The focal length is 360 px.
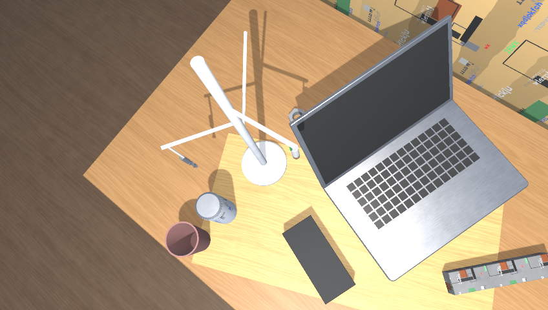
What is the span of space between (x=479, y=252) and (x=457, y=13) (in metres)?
0.511

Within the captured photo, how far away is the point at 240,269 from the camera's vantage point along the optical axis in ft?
2.562

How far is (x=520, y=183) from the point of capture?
74.4cm

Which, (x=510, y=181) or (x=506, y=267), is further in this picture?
(x=510, y=181)

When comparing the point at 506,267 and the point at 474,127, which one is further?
the point at 474,127

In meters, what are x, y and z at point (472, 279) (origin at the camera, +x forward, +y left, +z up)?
(0.687, -0.375, -0.235)

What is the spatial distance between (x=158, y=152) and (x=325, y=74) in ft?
1.452

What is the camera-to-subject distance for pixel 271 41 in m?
0.910

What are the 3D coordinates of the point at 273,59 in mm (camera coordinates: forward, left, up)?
(897, 2, 237)

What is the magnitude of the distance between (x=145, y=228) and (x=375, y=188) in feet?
1.719

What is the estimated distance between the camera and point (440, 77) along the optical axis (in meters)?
0.737

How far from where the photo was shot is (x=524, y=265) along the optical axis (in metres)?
0.682

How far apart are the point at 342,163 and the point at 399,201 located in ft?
0.478

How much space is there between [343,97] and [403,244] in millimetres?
331

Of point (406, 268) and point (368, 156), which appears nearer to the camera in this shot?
point (406, 268)

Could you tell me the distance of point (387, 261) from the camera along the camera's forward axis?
0.738m

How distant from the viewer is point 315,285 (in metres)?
0.708

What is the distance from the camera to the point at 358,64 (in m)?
0.866

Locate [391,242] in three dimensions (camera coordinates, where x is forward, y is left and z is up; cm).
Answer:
(74.6, -24.2, -18.0)

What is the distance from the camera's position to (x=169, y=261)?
1.641 metres

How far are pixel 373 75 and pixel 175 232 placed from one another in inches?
19.12
